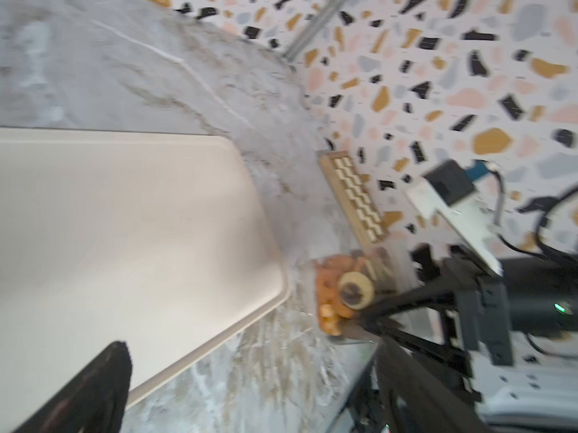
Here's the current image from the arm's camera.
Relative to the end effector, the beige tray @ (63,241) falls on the left.
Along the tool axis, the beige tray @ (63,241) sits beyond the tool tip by 15.9 centimeters.
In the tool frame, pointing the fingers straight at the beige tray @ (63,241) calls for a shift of 18.5 centimeters left and 6.8 centimeters down.
